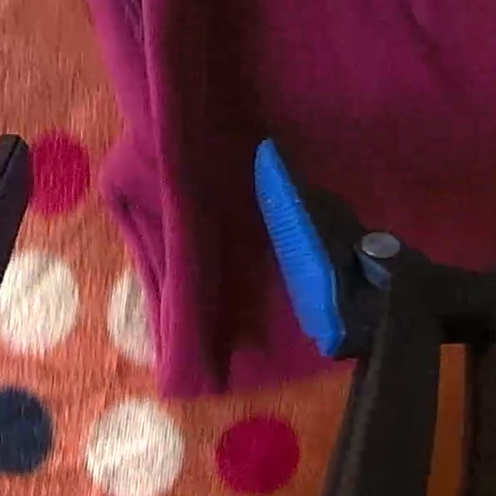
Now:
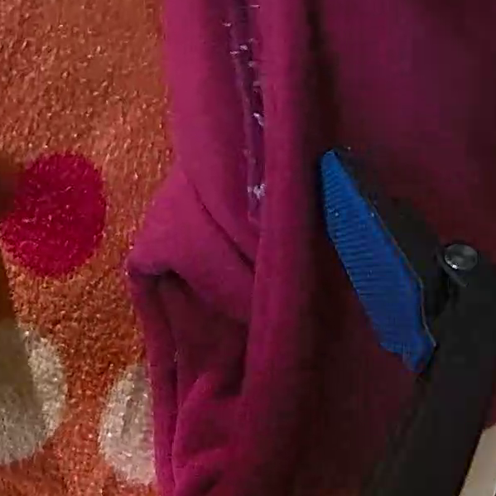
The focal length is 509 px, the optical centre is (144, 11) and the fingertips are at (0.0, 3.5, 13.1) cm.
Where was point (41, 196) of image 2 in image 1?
[43, 162]
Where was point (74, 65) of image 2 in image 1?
[46, 74]
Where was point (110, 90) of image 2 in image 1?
[76, 82]
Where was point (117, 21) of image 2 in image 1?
[69, 37]
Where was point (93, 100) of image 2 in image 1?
[65, 92]
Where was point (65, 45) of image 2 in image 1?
[37, 64]
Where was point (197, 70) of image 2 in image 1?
[113, 51]
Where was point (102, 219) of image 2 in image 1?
[87, 167]
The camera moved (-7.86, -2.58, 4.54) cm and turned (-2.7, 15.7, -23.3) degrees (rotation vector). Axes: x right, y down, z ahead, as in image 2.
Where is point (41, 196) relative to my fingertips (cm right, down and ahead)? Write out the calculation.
In image 1: (43, 162)
Lens distortion: significant, but it mostly cancels in the depth
Without the rotation = (43, 162) rotated by (2.7, -15.7, 23.3) degrees = (-163, 65)
Disparity in x = -163 − 41 = -204 px
Pixels from centre = -163 − 144 = -307 px
Depth = (focal length × move right − pixels from centre × move ahead) / disparity = (509 × (-7.86) − (-307) × 4.54) / (-204) = (-4000.74 − (-1393.78)) / (-204) = -2606.96 / (-204) = 12.8 cm
Right of the camera ≈ -2.7 cm
Down from the camera ≈ 5.0 cm
From the fingertips = (right, down, depth) − fingertips = (-2.7, 5.0, 12.8) − (0.0, 3.5, 13.1) = (-2.7, 1.5, -0.3) cm
Between the fingers? maybe
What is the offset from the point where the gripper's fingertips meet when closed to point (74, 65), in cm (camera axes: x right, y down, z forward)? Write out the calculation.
In image 1: (46, 74)
Lens distortion: small
Without the rotation = (46, 74) rotated by (2.7, -15.7, 23.3) degrees = (-121, -23)
Disparity in x = -121 − 74 = -195 px
Pixels from centre = -121 − 144 = -265 px
Depth = (focal length × move right − pixels from centre × move ahead) / disparity = (509 × (-7.86) − (-265) × 4.54) / (-195) = (-4000.74 − (-1203.1)) / (-195) = -2797.64 / (-195) = 14.3 cm
Right of the camera = (x − centre x) × depth / focal length = (74 − 144) × 14.3 / 509 = -2.0 cm
Down from the camera = (y − centre y) × depth / focal length = (65 − 11) × 14.3 / 509 = 1.5 cm
From the fingertips = (right, down, depth) − fingertips = (-2.0, 1.5, 14.3) − (0.0, 3.5, 13.1) = (-2.0, -2.0, 1.2) cm
Between the fingers? no
